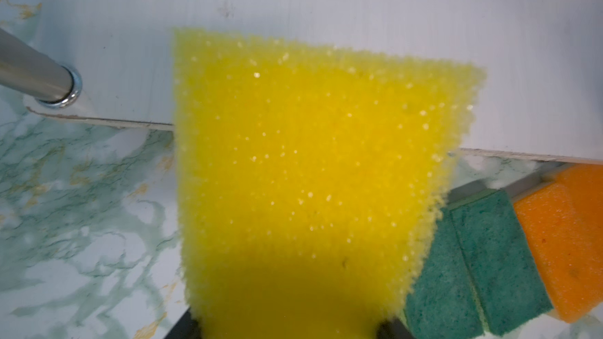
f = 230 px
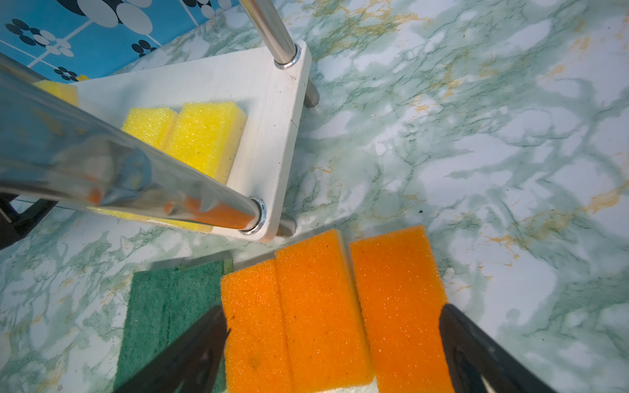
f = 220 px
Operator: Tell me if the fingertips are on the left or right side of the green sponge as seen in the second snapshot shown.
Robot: right
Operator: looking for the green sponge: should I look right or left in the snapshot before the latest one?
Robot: right
